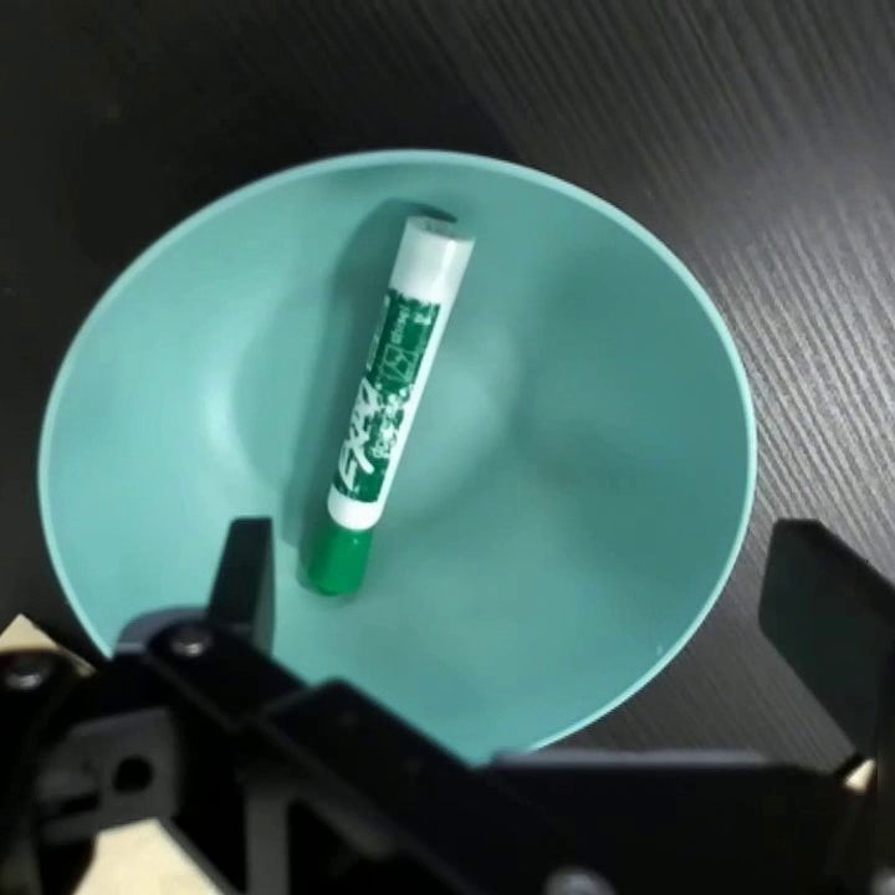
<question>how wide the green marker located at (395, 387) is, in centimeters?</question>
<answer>1.6 cm</answer>
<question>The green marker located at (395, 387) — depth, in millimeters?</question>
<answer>239 mm</answer>
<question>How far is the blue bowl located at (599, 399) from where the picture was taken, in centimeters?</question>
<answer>25.5 cm</answer>
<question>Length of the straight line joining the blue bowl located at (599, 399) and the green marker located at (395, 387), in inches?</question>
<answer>2.4 in</answer>
